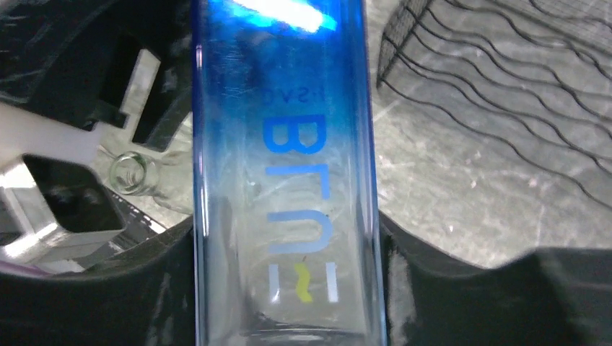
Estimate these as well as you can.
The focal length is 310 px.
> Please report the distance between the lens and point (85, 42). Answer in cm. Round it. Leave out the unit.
12
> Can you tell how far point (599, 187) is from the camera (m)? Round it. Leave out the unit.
0.40
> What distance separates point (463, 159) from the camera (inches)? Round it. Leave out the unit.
17
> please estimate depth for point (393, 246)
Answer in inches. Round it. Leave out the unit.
4
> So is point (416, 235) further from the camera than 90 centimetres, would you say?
No.
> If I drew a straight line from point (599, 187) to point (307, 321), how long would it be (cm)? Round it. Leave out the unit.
49
